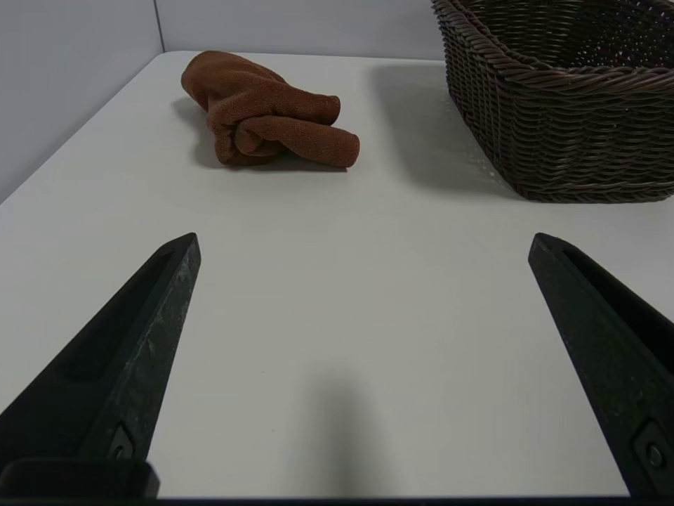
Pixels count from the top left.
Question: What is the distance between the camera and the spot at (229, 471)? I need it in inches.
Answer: 7.2 in

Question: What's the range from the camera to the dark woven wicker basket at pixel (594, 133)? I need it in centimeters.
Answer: 28.6 cm

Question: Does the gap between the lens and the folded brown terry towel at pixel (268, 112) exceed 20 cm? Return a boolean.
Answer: true

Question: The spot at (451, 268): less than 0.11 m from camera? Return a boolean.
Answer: false

